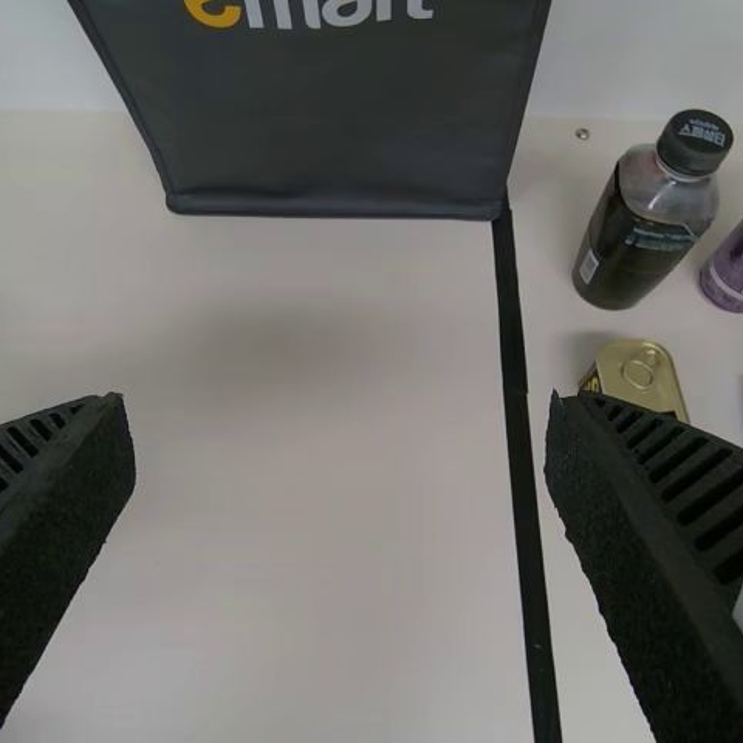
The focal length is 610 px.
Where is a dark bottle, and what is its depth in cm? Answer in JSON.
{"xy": [658, 202], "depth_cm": 39.5}
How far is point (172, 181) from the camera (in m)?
0.512
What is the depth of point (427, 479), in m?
0.444
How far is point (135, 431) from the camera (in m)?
0.455
